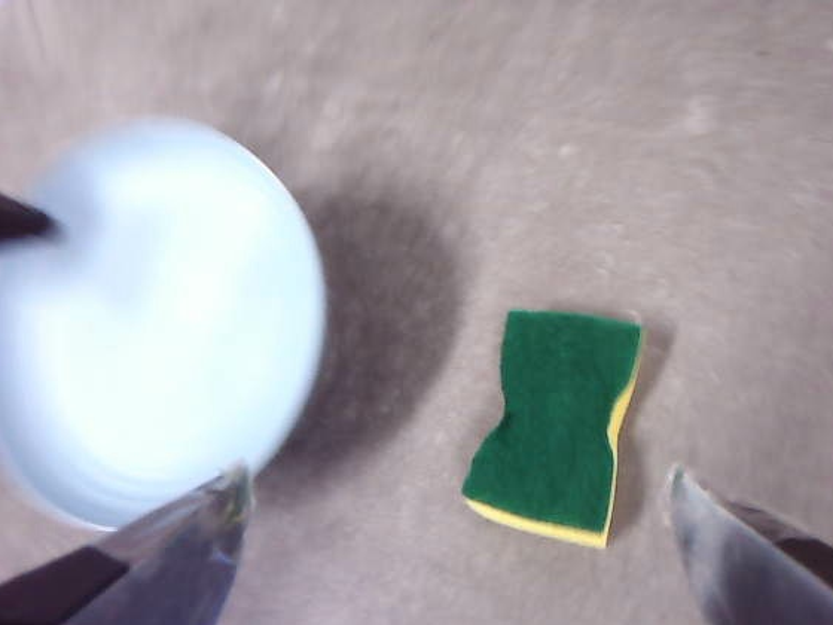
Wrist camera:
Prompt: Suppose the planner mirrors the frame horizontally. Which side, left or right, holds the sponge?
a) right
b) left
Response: b

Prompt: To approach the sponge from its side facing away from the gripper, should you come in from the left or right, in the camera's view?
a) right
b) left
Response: a

